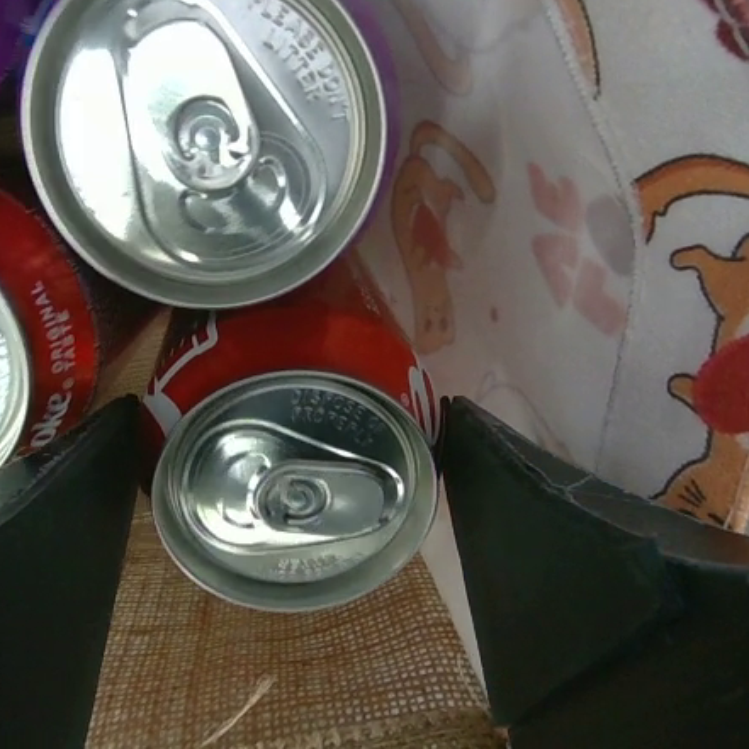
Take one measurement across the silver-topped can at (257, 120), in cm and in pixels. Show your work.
Real size ~ 5.6 cm
Opposite edges: (22, 120), (393, 120)
Size in the image = 393 - 22 = 371 px
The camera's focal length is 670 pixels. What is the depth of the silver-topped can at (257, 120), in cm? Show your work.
Depth = focal length * real size / size in the image = 670 * 5.6 / 371 = 10.1 cm
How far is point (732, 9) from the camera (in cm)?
6.9
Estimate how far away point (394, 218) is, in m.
0.196
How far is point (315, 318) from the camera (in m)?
0.127
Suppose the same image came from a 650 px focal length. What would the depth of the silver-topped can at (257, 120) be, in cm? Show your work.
Depth = focal length * real size / size in the image = 650 * 5.6 / 371 = 9.8 cm
